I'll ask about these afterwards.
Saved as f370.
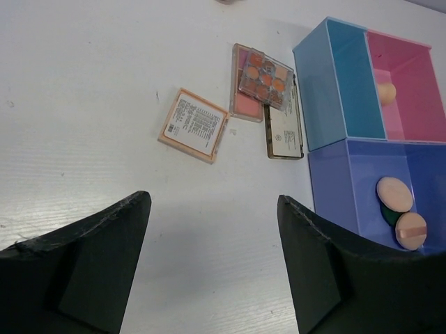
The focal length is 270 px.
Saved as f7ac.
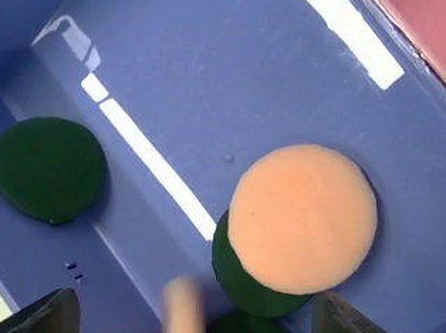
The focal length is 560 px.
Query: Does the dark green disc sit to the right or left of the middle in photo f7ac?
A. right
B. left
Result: B. left
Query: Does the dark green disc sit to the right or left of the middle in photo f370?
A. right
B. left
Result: A. right
